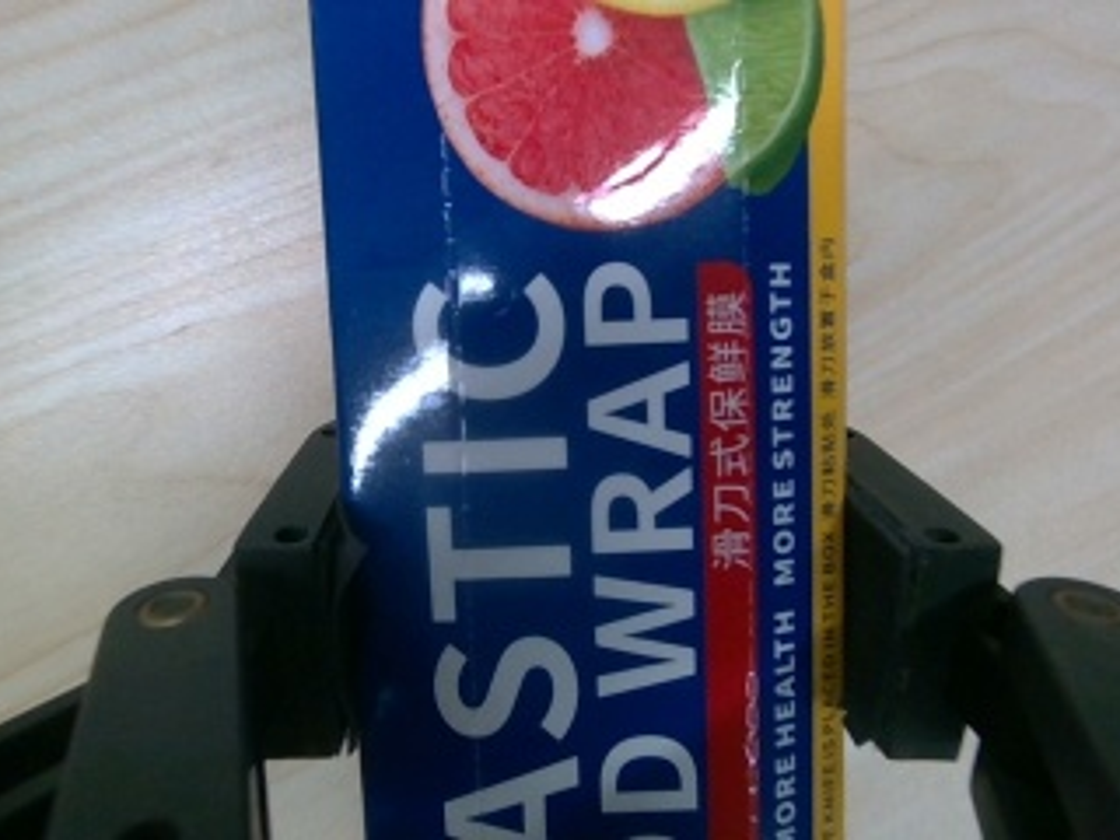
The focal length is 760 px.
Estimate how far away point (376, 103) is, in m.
0.077
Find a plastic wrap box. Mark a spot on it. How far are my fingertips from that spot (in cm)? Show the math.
Where the fingertips would meet: pixel (569, 470), depth ≈ 11.4 cm
Plastic wrap box: pixel (586, 435), depth ≈ 7.9 cm
Ahead = object depth - fingertip depth = 7.9 - 11.4 = -3.5 cm
Right of the fingertips ≈ -0.1 cm
Down from the fingertips ≈ -0.6 cm
Total distance = √(ahead² + right² + down²) = √((-3.5)² + (-0.1)² + (-0.6)²) = 3.6 cm
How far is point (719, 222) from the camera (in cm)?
7.8
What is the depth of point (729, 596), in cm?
8.0
